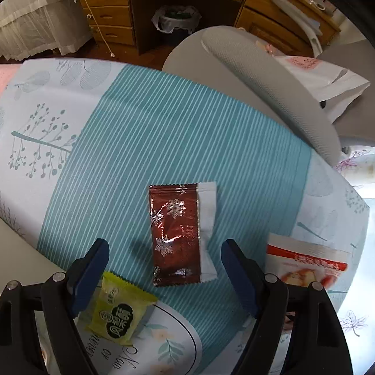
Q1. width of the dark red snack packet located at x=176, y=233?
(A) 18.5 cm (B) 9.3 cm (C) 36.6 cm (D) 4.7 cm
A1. D

